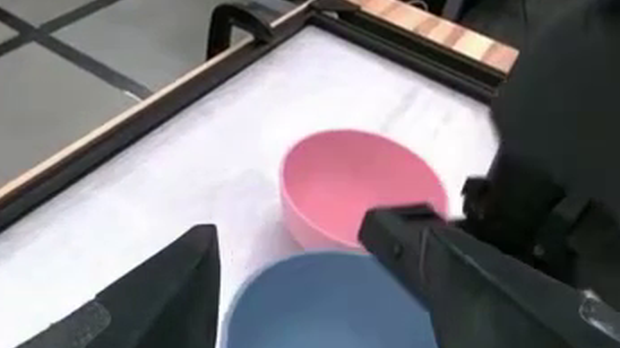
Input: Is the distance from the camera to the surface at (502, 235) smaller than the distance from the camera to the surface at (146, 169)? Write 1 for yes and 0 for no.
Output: 1
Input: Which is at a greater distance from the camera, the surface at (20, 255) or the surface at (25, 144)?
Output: surface at (25, 144)
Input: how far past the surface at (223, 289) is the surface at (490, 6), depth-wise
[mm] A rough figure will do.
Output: 2566
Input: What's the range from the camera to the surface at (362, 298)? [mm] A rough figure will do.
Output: 328
